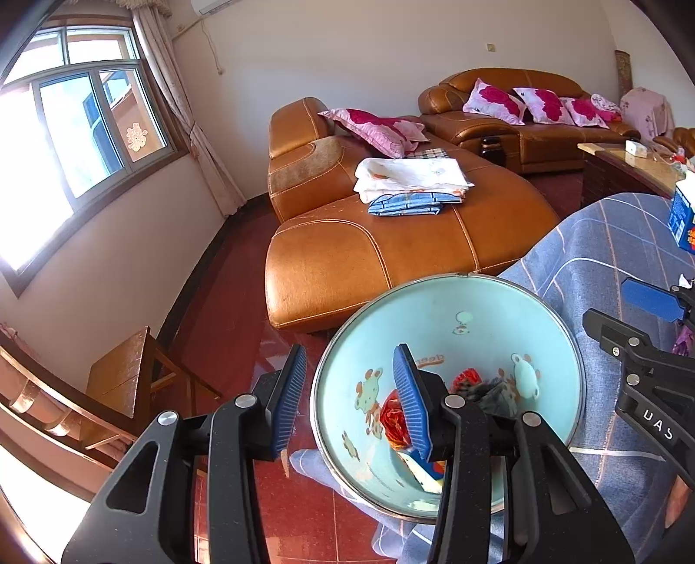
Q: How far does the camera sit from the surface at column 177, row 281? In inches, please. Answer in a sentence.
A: Measured from the camera, the surface at column 177, row 281 is 59.2 inches away.
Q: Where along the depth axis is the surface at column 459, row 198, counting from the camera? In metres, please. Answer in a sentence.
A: Relative to the camera, the surface at column 459, row 198 sits at a depth of 0.722 metres.
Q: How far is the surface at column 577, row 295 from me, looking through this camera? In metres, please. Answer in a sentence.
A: The surface at column 577, row 295 has a depth from the camera of 0.174 metres.
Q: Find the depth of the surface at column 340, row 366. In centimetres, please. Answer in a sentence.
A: The depth of the surface at column 340, row 366 is 23.3 centimetres.
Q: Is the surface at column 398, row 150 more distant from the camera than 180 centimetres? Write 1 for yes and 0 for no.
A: 0
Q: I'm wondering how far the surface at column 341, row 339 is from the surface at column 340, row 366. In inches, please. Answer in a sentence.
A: The actual distance between the surface at column 340, row 366 and the surface at column 341, row 339 is close to 1.0 inches.
